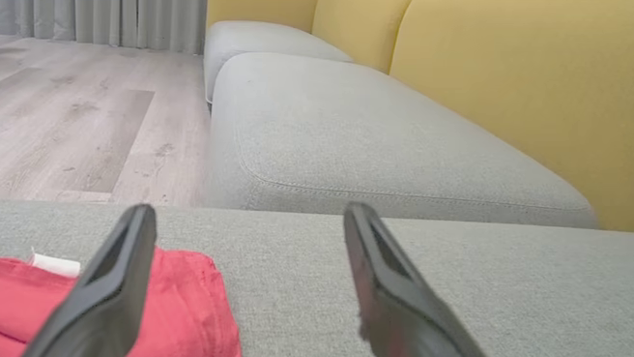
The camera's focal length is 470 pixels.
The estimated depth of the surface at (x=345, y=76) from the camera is 1.3 m.
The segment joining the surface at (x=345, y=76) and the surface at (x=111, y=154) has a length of 0.8 m.
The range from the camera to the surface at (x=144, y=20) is 3.4 m.
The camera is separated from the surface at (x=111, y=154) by 1.4 m.
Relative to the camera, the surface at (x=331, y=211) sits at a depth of 0.6 m.
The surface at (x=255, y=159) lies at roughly 0.7 m from the camera.
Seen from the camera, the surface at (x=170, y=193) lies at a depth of 1.3 m.
